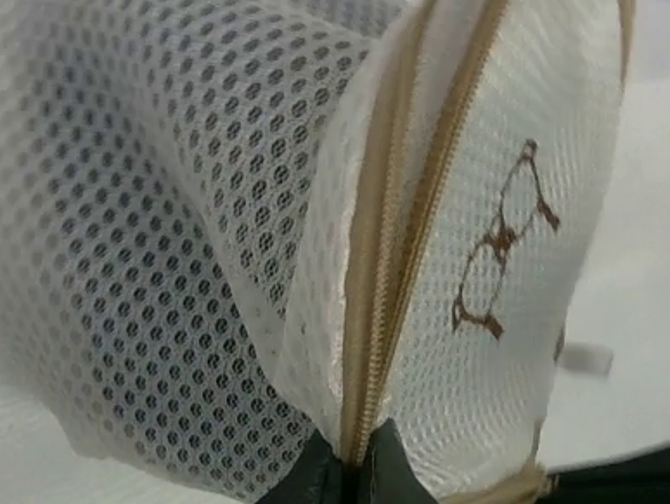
the depth at the point at 25,94? 6.6 in.
How far is the point at 653,461 located from the point at 66,459? 7.5 in.
What's the camera depth reading for the point at 373,274? 4.7 in.
From the camera's viewpoint, is the point at 653,461 closer in than the point at 618,447? Yes.
am i right that the point at 653,174 is further from camera than the point at 66,459 Yes.
What's the distance from my viewpoint to the point at 170,485? 9.7 in.
how far between the point at 170,485 and the point at 373,274 6.4 in.
